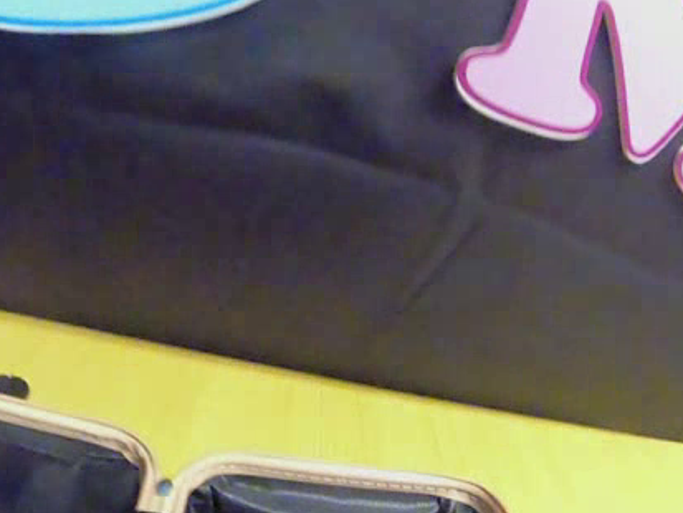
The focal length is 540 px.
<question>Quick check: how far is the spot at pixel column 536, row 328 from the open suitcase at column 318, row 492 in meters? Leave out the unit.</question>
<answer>0.273</answer>
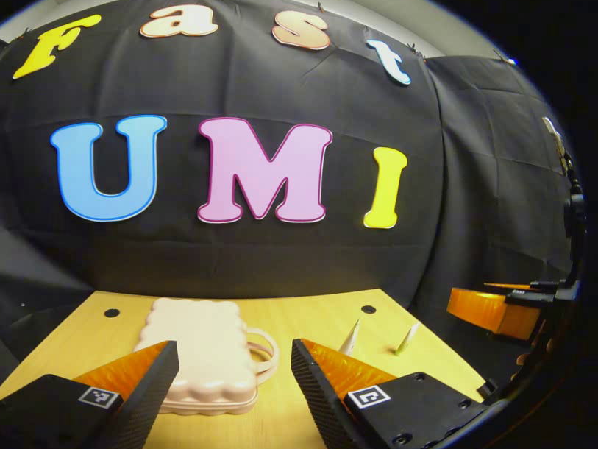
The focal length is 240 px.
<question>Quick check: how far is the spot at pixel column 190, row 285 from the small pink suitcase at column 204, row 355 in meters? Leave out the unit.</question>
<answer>0.387</answer>
